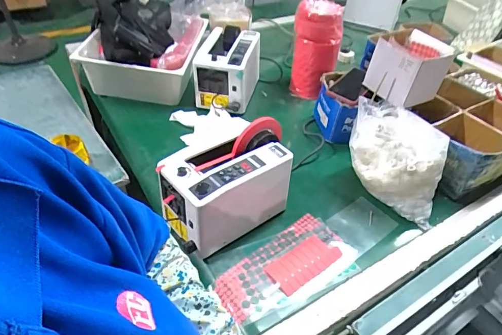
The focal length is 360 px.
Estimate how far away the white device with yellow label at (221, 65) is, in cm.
105.8
